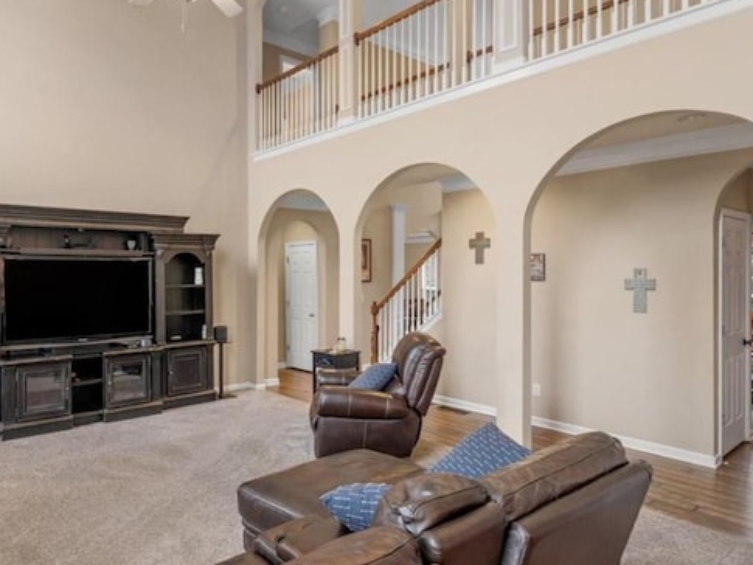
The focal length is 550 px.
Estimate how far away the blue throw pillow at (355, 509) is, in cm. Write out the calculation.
Opposite edges: (320, 498), (382, 498)
Actual size ≈ 20.7 cm
Size in the image = 382 - 320 = 62 px
Depth = focal length × actual size / size in the image = 550 × 20.7 / 62 = 183.6 cm
